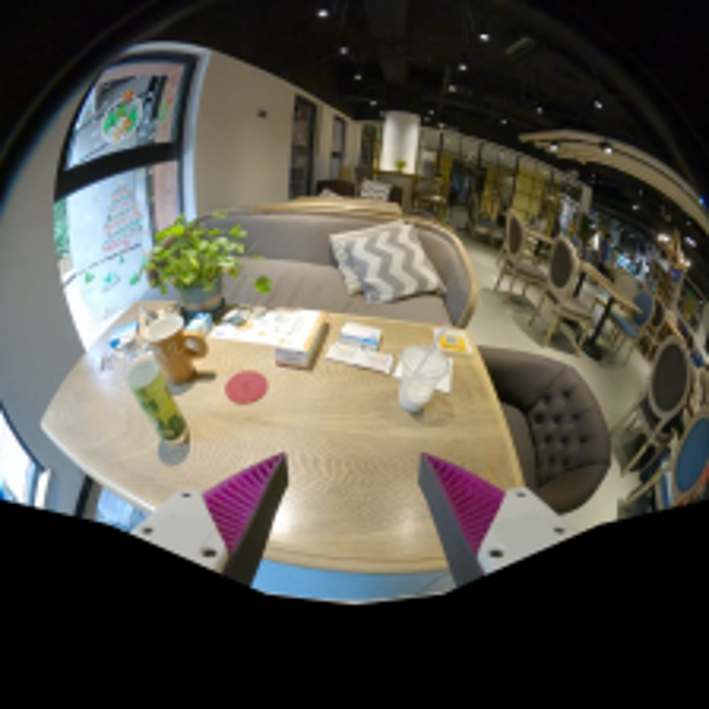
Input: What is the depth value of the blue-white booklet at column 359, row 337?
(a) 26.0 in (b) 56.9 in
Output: (a) 26.0 in
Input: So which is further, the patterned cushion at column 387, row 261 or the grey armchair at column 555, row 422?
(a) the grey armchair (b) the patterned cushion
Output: (b) the patterned cushion
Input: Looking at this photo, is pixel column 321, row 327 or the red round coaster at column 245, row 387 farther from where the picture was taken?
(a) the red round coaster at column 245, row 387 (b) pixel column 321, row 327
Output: (b) pixel column 321, row 327
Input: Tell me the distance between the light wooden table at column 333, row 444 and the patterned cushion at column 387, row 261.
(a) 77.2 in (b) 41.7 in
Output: (b) 41.7 in
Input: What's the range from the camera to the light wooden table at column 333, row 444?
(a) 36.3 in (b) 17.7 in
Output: (b) 17.7 in
